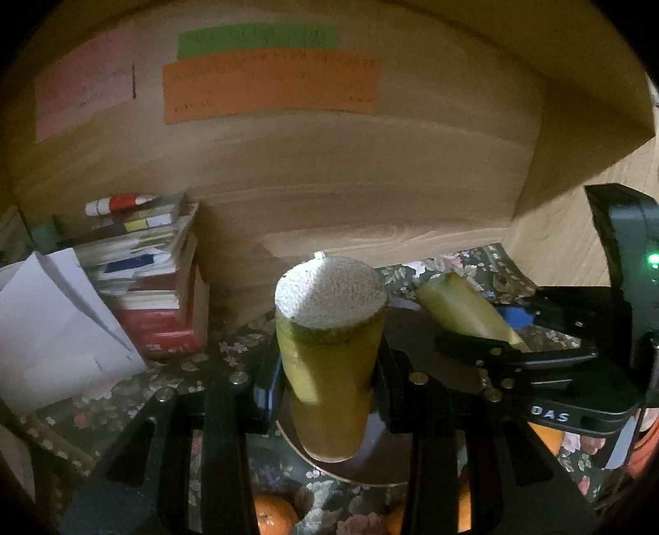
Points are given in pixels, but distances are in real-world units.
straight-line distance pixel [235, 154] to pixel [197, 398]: 210 mm
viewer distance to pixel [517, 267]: 380 mm
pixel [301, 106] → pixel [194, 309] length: 215 mm
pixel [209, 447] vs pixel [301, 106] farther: Pixel [301, 106]
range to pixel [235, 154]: 210 mm
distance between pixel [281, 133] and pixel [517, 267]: 450 mm
